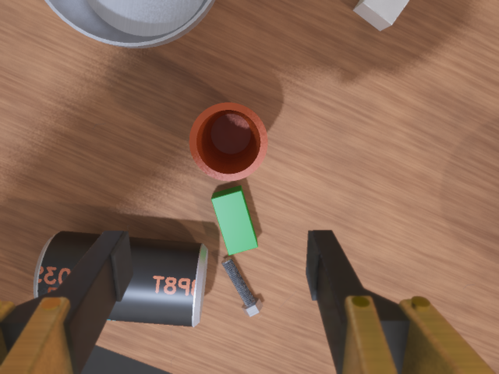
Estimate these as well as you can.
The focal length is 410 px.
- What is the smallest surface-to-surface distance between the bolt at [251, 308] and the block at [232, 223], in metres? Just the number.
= 0.008
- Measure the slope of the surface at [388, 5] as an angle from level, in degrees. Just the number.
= 0
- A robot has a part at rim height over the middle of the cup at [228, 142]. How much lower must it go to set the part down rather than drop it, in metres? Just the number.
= 0.074
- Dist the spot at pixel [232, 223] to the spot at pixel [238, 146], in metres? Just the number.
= 0.063
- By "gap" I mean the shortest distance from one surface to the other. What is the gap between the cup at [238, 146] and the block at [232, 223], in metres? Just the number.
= 0.021
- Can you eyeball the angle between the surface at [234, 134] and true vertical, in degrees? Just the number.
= 90
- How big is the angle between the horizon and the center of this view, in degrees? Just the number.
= 78
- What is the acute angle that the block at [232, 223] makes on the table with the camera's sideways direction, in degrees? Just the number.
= 74
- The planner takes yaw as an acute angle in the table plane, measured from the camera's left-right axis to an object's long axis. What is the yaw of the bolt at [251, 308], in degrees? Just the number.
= 62
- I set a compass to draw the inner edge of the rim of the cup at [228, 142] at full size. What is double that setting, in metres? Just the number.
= 0.042
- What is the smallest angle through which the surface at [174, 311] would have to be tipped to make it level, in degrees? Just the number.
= 14
